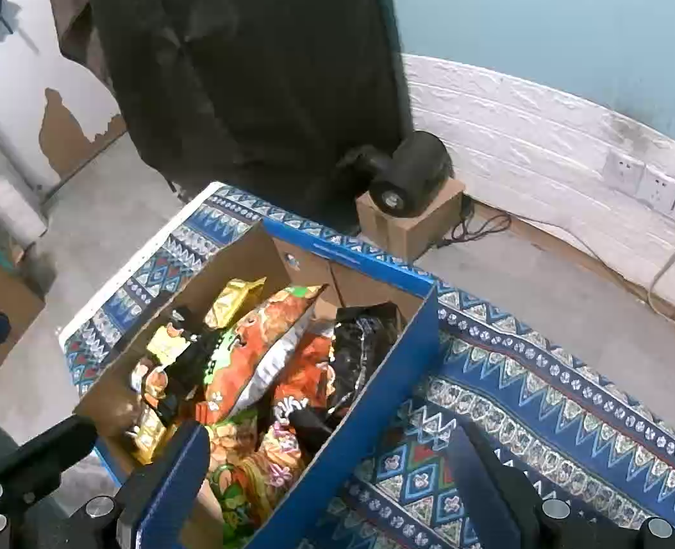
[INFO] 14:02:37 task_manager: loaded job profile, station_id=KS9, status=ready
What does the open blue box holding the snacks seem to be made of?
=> Cardboard
Looking at this photo, is the surface at column 466, row 174 farther from the camera than the blue patterned tablecloth located at column 539, row 426? Return a boolean.
=> true
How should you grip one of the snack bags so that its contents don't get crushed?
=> Gently, by a sealed edge
Now find how far the surface at column 359, row 298 is from the large orange bag located at column 257, row 356.
=> 14.4 cm
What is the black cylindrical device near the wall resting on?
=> It is resting on a small cardboard box.
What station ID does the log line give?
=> KS9
Ranking the small cardboard box located at column 418, row 231 and the large orange bag located at column 257, row 356 by distance from the camera, which comes out farther?
=> the small cardboard box
What's the camera depth reading for the surface at column 166, row 499?
=> 7.5 cm
